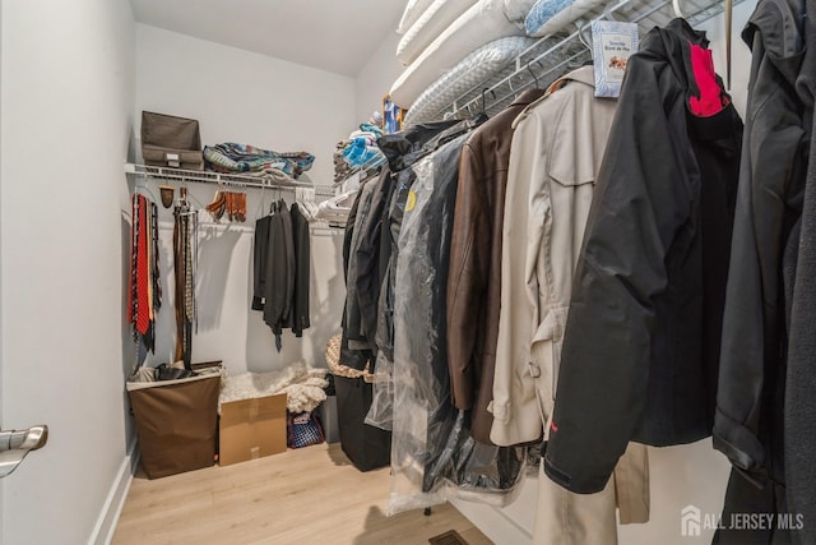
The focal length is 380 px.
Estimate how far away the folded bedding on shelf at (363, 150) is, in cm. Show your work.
Opposite edges: (341, 154), (383, 154)
True size ≈ 24.0 cm
Size in the image = 383 - 341 = 42 px
Distance from the camera = focal length × true size / size in the image = 380 × 24.0 / 42 = 217.1 cm
